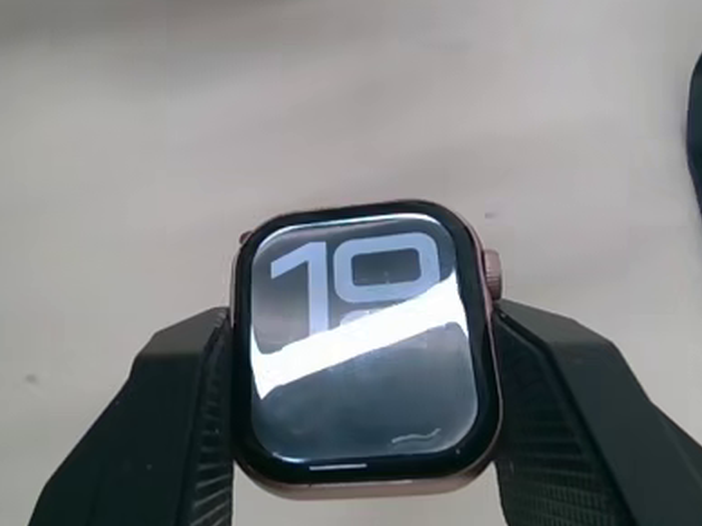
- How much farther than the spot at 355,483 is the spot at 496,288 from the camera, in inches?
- 1 inch
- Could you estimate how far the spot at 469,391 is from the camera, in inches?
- 3 inches
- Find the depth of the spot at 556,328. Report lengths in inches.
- 3 inches
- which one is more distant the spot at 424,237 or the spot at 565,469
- the spot at 424,237
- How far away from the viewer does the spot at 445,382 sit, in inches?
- 3 inches
